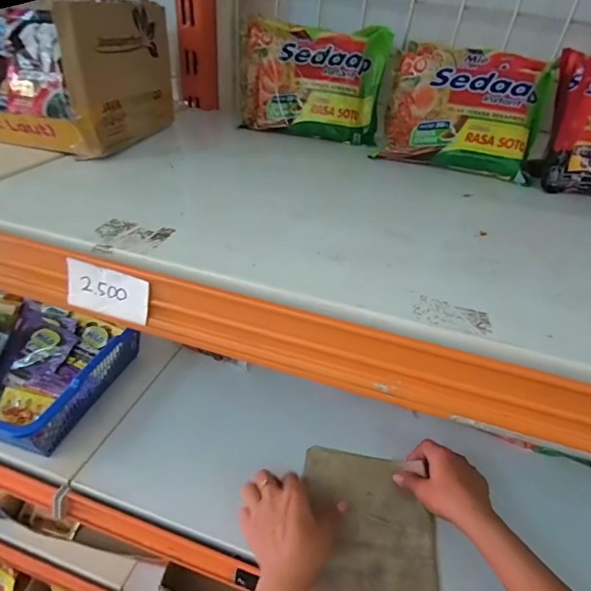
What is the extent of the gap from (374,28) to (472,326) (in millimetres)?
383

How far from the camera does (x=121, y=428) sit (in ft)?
1.822

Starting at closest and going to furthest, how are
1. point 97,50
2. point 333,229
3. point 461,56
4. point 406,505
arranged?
point 333,229
point 97,50
point 461,56
point 406,505

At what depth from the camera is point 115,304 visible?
239 mm

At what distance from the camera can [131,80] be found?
0.369 m

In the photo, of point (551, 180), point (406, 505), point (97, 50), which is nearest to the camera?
point (97, 50)

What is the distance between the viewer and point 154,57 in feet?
1.282

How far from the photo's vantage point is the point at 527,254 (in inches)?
10.74

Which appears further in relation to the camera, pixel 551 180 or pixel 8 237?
pixel 551 180

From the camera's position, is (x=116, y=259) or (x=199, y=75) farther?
(x=199, y=75)

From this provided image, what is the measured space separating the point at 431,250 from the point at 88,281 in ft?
0.698

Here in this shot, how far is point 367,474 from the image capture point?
50.9 cm

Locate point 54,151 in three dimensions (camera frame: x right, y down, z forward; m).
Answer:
(-0.200, -0.119, 0.347)

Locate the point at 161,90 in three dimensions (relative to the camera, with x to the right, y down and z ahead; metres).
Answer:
(-0.134, -0.206, 0.416)

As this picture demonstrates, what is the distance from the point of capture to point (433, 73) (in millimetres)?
385

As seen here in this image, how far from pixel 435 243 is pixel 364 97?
23.6 cm

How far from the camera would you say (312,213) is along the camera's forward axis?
299 millimetres

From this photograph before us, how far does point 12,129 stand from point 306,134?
0.878ft

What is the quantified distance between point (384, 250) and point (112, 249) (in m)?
0.163

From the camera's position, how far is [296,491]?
0.422 m

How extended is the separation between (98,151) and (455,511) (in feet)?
1.556

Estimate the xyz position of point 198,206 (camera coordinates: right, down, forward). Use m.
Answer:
(-0.068, -0.063, 0.292)

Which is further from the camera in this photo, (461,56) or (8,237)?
(461,56)
